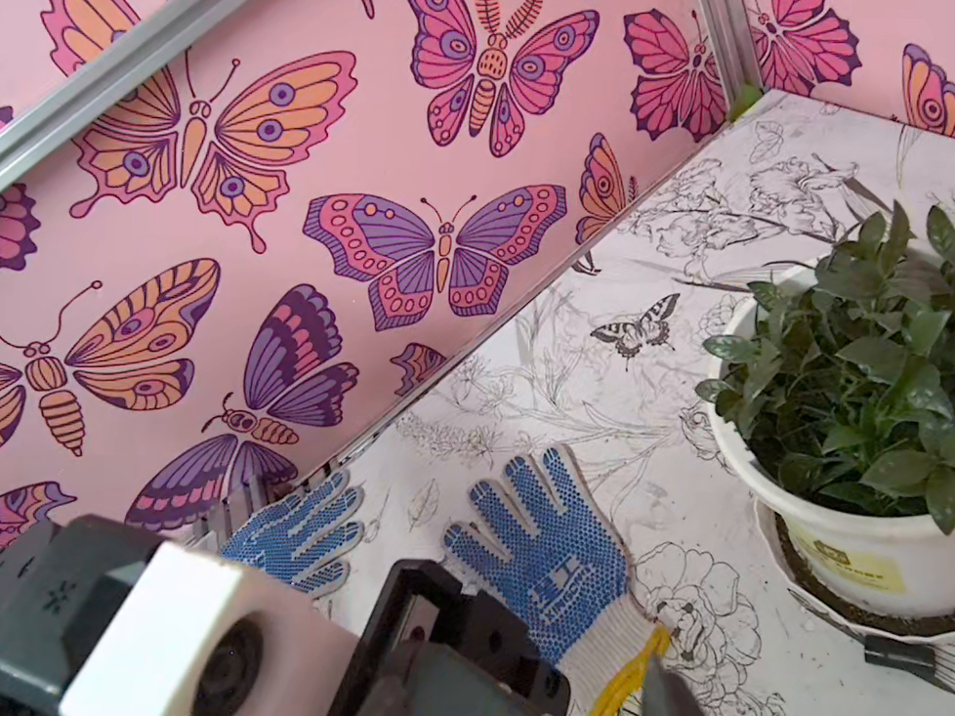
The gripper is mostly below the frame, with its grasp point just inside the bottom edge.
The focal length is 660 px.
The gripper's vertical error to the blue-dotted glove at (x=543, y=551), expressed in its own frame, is 284 millimeters down.
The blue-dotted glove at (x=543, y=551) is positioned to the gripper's right.
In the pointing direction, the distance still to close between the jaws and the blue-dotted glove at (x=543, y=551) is 329 millimeters.
